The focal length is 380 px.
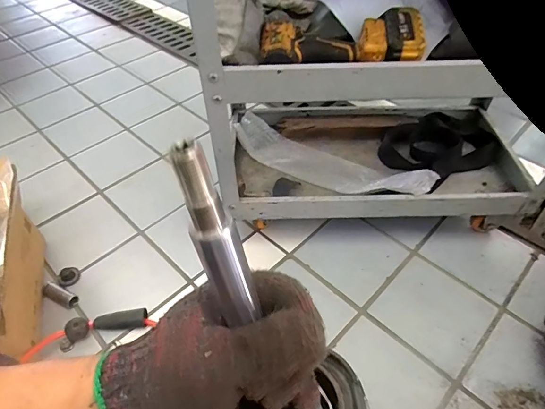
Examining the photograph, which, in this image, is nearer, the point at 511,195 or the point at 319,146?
the point at 511,195

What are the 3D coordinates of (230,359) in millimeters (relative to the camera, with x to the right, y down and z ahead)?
(-22, 81, 197)

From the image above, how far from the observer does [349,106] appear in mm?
1059

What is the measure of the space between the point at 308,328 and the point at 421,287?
74.3 centimetres

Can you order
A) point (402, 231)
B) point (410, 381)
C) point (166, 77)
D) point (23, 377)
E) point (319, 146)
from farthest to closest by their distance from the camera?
point (166, 77) > point (319, 146) > point (402, 231) > point (410, 381) > point (23, 377)

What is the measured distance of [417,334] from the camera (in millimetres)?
786

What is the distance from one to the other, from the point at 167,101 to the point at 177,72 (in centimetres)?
29.7

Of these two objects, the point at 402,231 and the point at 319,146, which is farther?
the point at 319,146

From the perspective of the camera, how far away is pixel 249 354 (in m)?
0.197

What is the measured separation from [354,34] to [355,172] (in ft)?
1.260

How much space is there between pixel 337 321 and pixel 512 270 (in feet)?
1.484

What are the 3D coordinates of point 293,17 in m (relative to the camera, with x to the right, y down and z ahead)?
(0.045, -0.395, 0.795)

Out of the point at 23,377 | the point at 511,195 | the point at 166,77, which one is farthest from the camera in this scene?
the point at 166,77

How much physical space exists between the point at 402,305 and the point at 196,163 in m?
0.785

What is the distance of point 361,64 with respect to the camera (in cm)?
63.0

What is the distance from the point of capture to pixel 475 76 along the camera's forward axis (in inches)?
28.21

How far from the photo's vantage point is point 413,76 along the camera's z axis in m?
0.698

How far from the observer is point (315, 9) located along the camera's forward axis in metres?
0.782

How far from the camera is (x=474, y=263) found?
906 mm

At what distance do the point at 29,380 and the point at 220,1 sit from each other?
2.054 ft

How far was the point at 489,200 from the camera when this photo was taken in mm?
839

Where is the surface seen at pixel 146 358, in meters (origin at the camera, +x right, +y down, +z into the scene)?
(-0.074, 0.091, 0.222)

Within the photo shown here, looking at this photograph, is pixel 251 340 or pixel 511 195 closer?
pixel 251 340
